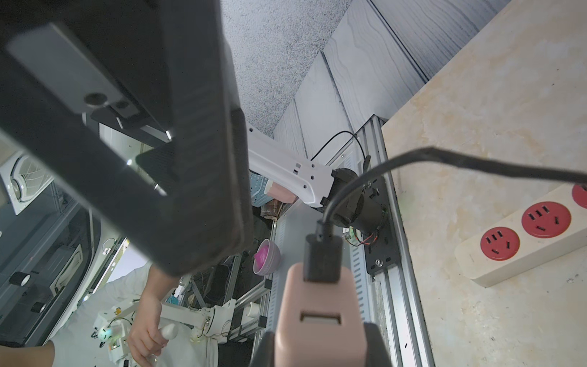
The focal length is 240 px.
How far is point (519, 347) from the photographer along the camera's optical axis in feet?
0.773

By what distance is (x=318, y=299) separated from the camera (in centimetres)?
7.8

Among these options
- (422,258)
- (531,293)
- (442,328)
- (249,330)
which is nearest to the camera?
(531,293)

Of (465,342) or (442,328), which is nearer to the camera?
(465,342)

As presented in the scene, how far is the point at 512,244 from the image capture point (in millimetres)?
254

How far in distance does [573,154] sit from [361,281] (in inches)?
13.01

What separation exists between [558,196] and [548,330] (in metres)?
0.123

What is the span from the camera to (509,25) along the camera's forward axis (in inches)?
16.18

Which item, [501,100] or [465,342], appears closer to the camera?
[465,342]

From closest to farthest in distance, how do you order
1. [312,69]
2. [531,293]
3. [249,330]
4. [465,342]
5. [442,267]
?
[531,293]
[465,342]
[442,267]
[312,69]
[249,330]

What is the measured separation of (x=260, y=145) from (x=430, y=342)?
352 mm

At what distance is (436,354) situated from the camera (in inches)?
11.68

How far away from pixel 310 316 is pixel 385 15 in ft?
2.030

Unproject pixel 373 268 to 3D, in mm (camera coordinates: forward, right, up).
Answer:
(433, 146, -146)

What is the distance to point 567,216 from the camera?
227mm

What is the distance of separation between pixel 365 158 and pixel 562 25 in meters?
0.346

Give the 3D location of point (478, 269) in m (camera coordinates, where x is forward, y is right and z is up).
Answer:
(0.274, 0.215, -0.093)

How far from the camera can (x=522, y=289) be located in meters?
0.253

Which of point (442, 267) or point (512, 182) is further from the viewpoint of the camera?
point (442, 267)

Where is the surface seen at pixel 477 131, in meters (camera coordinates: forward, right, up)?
(0.380, 0.288, 0.075)

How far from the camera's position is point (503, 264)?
0.256m

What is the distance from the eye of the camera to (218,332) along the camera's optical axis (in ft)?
2.844

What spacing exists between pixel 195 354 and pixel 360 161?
78.2 cm
